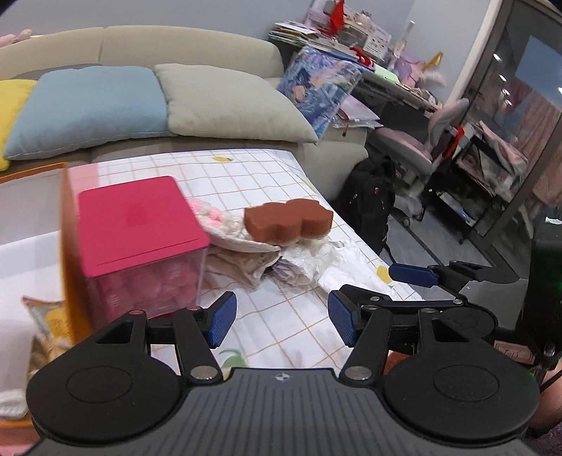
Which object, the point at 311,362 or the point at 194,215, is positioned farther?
the point at 311,362

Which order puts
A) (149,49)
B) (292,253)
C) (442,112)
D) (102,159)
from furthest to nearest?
(442,112)
(149,49)
(102,159)
(292,253)

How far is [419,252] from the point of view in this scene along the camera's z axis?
4.405 feet

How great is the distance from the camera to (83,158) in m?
0.451

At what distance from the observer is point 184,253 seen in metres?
0.216

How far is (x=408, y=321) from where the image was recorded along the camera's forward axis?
8.9 centimetres

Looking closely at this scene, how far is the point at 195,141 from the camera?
0.605 meters

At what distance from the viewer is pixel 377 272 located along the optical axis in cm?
45.5

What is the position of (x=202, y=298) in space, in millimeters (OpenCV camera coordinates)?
(-100, 81, 313)

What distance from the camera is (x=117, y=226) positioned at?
0.206m

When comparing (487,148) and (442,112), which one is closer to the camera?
(442,112)

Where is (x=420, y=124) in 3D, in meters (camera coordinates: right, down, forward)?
(1.085, -0.860, 1.715)

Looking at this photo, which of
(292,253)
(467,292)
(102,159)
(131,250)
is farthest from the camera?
(102,159)

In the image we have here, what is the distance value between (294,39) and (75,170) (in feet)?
4.222

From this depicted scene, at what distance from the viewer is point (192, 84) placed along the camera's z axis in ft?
1.954

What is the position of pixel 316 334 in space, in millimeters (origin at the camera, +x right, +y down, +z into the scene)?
(45, 133, 328)

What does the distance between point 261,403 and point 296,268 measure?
29.7 centimetres

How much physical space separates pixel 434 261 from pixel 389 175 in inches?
25.15

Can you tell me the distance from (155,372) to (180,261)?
0.188 m

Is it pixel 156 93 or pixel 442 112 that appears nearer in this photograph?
pixel 156 93

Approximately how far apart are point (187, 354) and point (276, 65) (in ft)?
5.036

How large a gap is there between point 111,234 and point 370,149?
43.46 inches

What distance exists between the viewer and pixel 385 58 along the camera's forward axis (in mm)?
1493
